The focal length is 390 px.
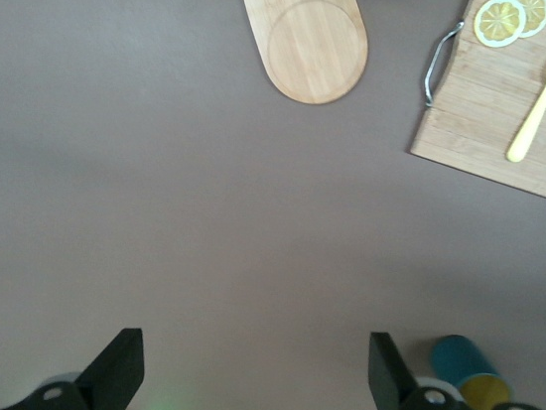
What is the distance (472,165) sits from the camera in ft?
1.705

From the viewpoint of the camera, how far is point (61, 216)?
1.900 ft

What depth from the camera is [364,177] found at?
547mm

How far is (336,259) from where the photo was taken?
0.577 metres

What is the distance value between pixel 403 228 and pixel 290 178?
0.183 meters

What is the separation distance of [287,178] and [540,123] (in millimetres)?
348

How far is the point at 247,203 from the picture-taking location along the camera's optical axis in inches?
22.15

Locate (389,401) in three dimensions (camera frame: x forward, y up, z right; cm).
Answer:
(12.2, -6.3, 3.7)

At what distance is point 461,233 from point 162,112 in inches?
18.30

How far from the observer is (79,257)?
59.4 cm

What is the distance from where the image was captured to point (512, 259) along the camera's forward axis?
566mm

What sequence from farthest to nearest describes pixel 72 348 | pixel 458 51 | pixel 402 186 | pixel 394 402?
pixel 72 348, pixel 402 186, pixel 458 51, pixel 394 402

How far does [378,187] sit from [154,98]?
0.338 m

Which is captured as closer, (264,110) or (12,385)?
(264,110)

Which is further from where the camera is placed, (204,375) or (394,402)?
(204,375)

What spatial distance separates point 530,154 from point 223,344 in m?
0.532

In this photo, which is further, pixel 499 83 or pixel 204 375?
pixel 204 375

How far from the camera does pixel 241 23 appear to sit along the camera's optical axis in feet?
1.663

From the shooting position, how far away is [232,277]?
0.591 meters

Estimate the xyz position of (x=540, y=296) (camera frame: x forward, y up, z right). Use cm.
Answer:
(57.8, -14.1, 41.2)

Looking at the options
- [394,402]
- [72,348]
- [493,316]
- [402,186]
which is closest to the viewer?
[394,402]

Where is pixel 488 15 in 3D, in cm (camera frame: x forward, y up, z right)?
(47.2, 23.7, 27.0)

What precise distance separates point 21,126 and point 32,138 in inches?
0.84
